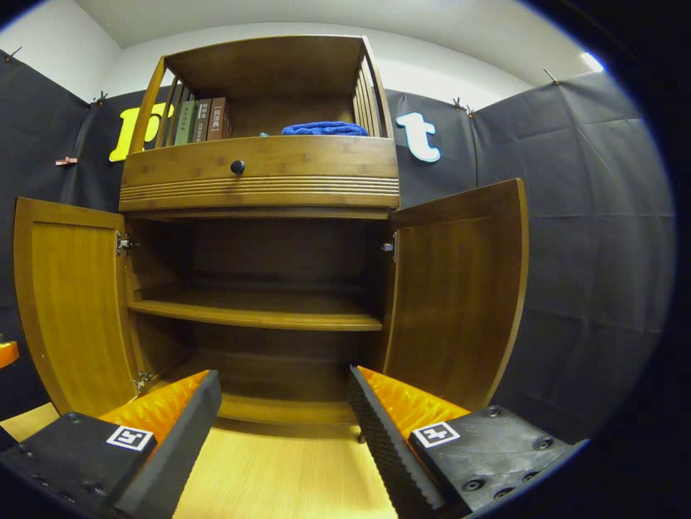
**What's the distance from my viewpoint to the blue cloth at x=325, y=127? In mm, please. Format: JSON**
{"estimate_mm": 524}

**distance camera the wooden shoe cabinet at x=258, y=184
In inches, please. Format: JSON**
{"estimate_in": 16.8}

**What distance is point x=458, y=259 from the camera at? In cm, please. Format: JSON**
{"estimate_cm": 28.4}

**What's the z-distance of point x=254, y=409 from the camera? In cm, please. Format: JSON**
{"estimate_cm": 53.6}

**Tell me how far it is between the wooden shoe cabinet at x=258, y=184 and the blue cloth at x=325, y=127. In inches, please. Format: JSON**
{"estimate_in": 9.3}

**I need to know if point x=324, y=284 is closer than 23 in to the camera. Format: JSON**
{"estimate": false}

